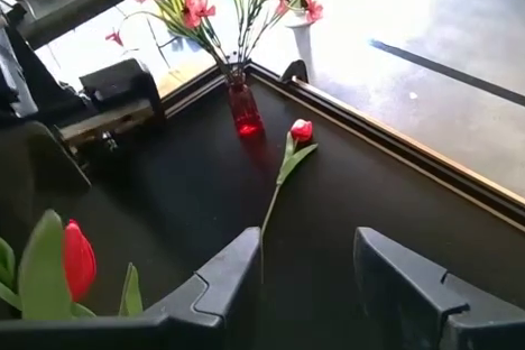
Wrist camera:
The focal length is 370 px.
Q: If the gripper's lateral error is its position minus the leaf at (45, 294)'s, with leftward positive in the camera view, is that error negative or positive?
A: Negative.
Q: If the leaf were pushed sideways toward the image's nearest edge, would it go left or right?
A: Left.
